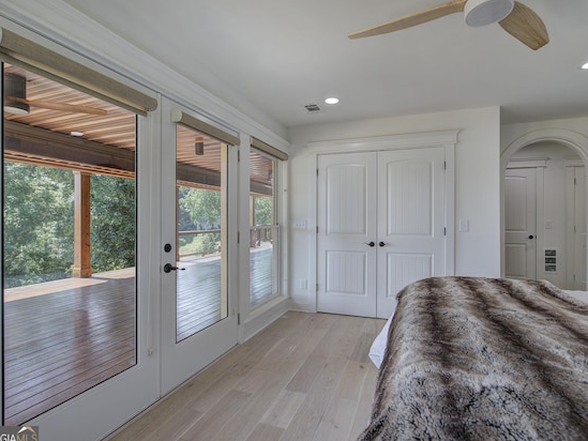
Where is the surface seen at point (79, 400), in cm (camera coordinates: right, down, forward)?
(-110, 93, 156)

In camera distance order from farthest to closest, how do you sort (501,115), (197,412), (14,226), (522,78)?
(501,115), (522,78), (197,412), (14,226)

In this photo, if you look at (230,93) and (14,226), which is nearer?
(14,226)

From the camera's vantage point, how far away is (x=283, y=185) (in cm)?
386

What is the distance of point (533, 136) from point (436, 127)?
136cm

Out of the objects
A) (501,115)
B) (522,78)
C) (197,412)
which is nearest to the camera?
(197,412)

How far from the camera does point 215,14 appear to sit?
5.68 ft

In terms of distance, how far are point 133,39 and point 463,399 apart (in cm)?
237

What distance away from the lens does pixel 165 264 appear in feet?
6.68

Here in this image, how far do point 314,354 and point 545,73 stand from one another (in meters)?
3.11

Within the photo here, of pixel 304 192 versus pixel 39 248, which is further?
pixel 304 192

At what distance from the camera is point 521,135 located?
3.43m

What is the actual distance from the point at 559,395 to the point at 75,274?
6.78ft

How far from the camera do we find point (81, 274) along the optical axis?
166 centimetres

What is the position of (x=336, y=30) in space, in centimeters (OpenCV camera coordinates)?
(28, -122, 182)

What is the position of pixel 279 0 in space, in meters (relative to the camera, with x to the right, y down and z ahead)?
(-0.08, -1.22, 1.59)

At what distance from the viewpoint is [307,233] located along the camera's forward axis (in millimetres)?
3798

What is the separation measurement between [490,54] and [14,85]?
2815 mm

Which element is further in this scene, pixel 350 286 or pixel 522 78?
pixel 350 286

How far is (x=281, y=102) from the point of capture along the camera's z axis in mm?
3023

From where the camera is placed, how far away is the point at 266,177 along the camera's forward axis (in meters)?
3.56

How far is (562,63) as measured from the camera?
2075 mm

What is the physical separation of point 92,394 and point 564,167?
20.3 feet
